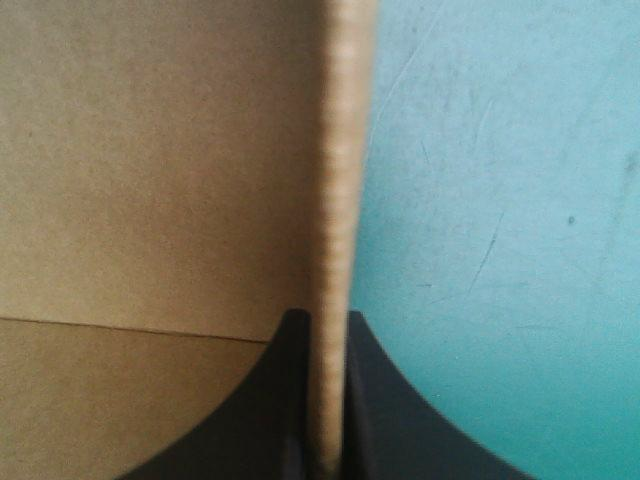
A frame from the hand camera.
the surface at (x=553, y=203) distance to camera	230 mm.
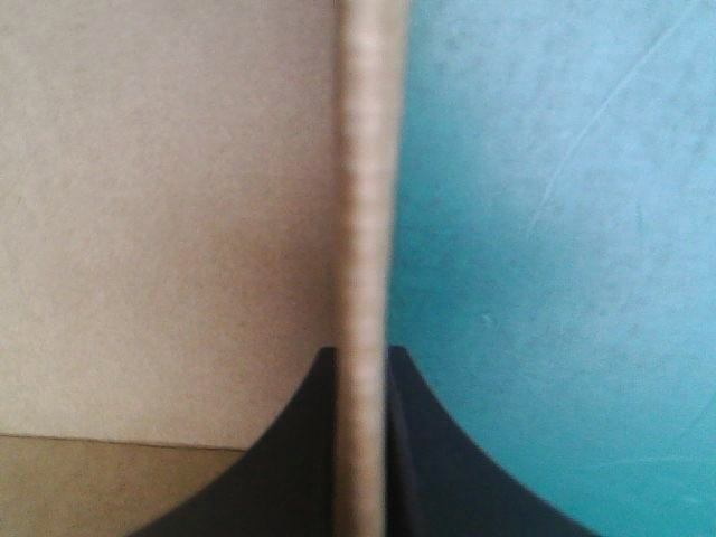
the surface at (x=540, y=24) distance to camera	142 mm.
